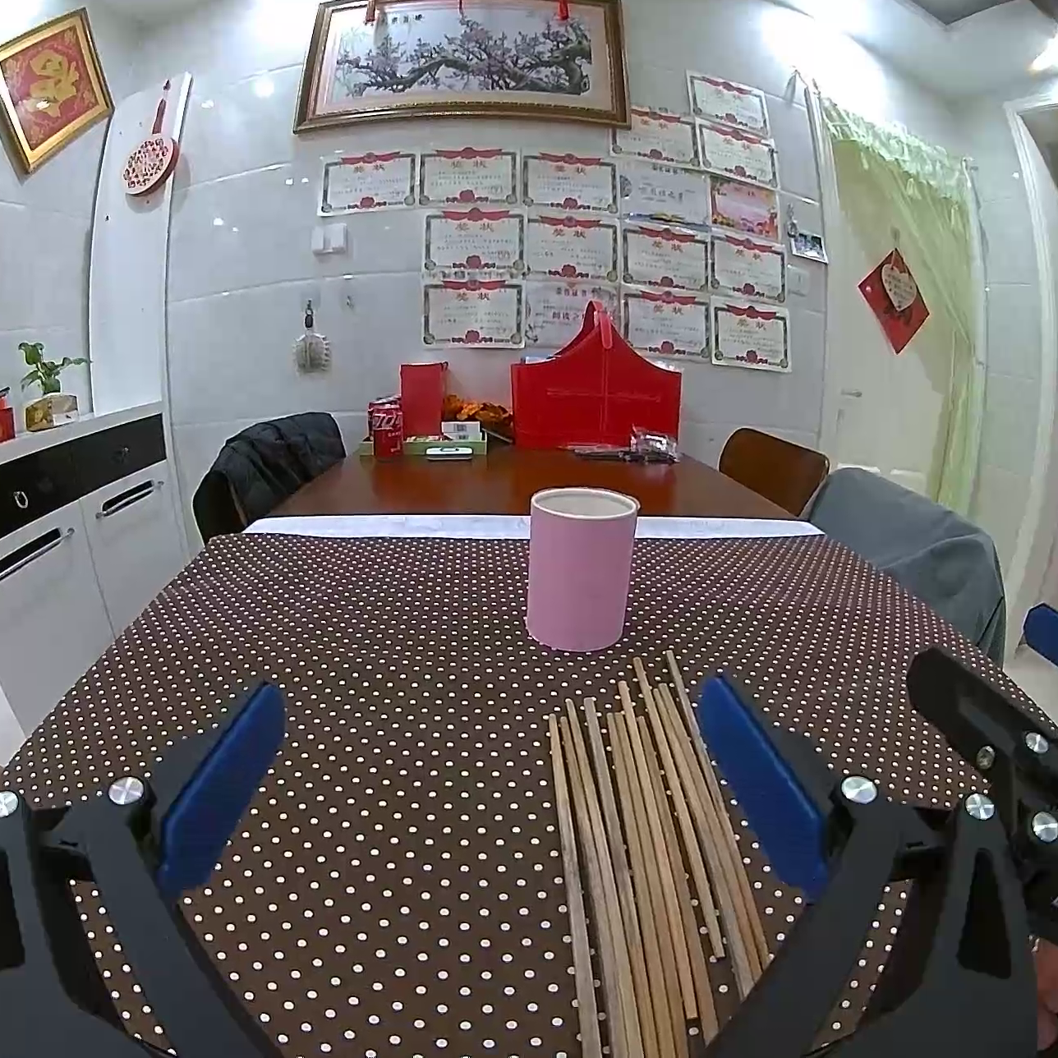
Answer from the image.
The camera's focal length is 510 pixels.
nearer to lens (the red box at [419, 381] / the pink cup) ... pink cup
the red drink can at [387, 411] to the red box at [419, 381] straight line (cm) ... 19.2
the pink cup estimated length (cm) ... 13.4
